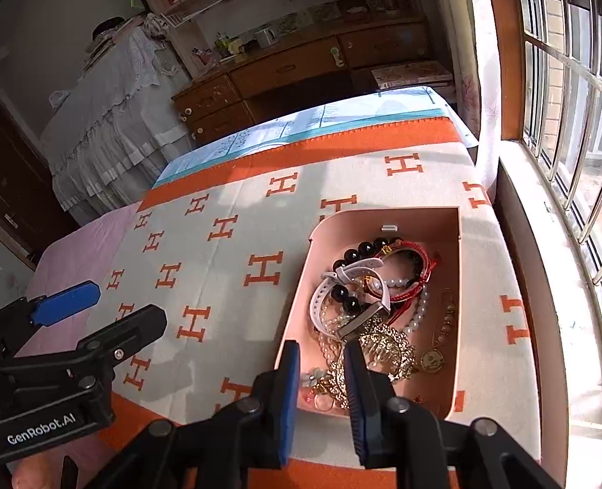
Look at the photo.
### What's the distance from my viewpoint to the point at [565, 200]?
0.534 metres.

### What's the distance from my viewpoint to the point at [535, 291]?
0.577 metres.

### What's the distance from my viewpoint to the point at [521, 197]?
0.649 metres.

